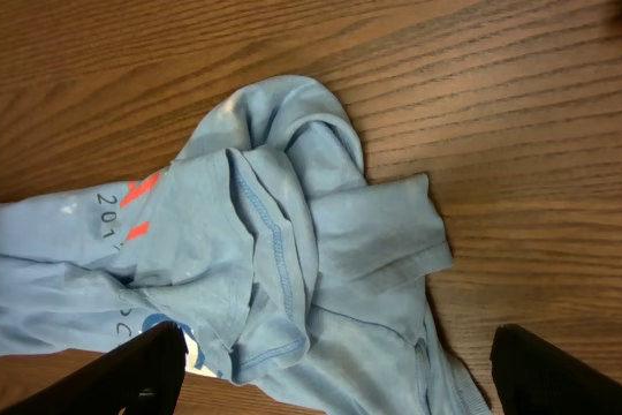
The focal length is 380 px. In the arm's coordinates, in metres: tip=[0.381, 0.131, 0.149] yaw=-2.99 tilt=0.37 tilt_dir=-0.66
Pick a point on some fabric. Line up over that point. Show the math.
Fabric: at (250, 247)
Where the gripper would land: (398, 228)
Gap right in the image: about -0.089 m
Gap up in the image: about -0.015 m
Image right, in the arm's axes = (cos(yaw), sin(yaw)) = (cos(-2.99), sin(-2.99)) = (-0.989, -0.151)
Image up, in the arm's axes = (-sin(yaw), cos(yaw)) = (0.151, -0.989)
Move = gap right * image right + gap up * image up = -0.089 * (-0.989, -0.151) + (-0.015) * (0.151, -0.989) = (0.086, 0.028) m
Target = tip + move = (0.381, 0.131) + (0.086, 0.028) = (0.467, 0.159) m
Distance to move = sqrt(0.086^2 + 0.028^2) = 0.090 m
Lined up before the move (within 0.02 m)? 0.090 >= 0.02, so no
